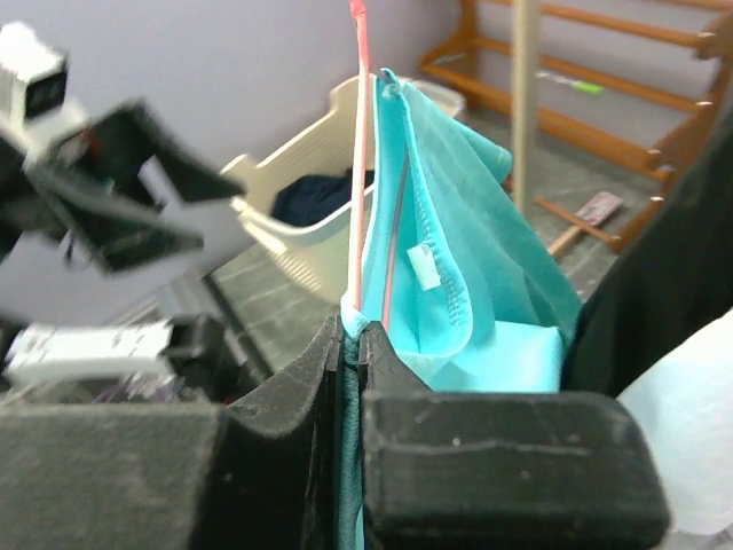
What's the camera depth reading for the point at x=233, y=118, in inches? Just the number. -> 30.4
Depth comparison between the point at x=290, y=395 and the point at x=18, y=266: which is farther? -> point at x=18, y=266
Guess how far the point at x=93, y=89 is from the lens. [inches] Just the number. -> 25.0
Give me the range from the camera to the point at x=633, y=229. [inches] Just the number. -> 27.0
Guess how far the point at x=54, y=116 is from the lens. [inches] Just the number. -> 13.1
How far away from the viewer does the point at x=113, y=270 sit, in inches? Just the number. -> 13.7
